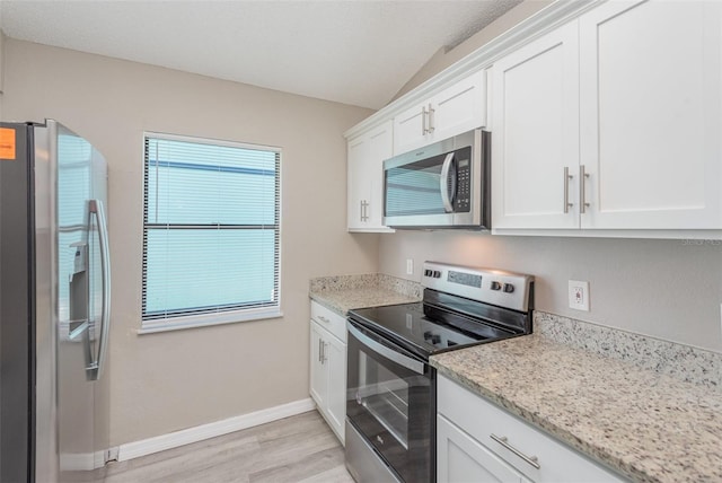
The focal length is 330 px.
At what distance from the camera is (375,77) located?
2.50 m

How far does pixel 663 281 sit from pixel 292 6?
2.12 m

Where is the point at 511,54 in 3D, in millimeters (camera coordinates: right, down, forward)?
(629, -780, 1396)

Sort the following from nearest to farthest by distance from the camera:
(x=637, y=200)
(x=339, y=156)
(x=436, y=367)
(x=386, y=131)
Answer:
(x=637, y=200), (x=436, y=367), (x=386, y=131), (x=339, y=156)

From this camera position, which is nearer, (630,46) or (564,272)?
(630,46)

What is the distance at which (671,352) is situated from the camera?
1.17 m

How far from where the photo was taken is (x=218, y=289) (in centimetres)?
240

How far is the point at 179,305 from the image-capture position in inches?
90.3

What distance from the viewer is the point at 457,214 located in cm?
155

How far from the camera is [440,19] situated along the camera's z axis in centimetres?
200

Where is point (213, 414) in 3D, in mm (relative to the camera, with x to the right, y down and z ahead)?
(-1036, 1219, 2354)

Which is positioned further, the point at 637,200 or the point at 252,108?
the point at 252,108

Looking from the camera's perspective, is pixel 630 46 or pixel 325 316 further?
pixel 325 316

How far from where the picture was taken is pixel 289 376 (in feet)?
8.55

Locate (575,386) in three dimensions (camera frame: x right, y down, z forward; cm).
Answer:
(70, 47, 109)

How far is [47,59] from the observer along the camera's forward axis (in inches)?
74.3

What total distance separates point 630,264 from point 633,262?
0.01m

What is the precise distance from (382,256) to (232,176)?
4.49 ft

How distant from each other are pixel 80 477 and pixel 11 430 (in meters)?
0.53

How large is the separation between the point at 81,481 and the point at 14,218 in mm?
1141

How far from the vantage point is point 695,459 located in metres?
0.74

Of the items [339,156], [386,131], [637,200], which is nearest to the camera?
[637,200]

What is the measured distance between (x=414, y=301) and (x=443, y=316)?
0.40 m
